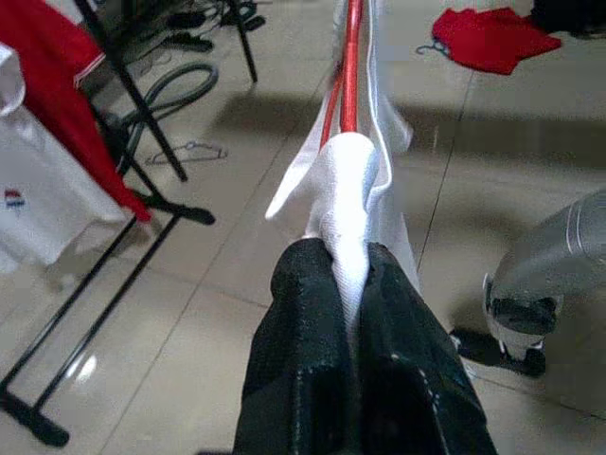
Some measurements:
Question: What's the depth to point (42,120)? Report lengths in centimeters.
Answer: Point (42,120) sits about 76.2 centimeters away.

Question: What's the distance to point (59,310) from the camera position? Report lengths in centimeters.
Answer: It's roughly 108.1 centimeters from the lens.

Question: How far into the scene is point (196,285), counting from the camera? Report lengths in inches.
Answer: About 41.7 inches from the camera.

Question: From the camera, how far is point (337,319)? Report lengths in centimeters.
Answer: It's about 6.4 centimeters away.

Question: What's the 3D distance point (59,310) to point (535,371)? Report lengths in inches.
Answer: Looks like 47.7 inches.

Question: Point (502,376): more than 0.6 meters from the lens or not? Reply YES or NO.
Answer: YES

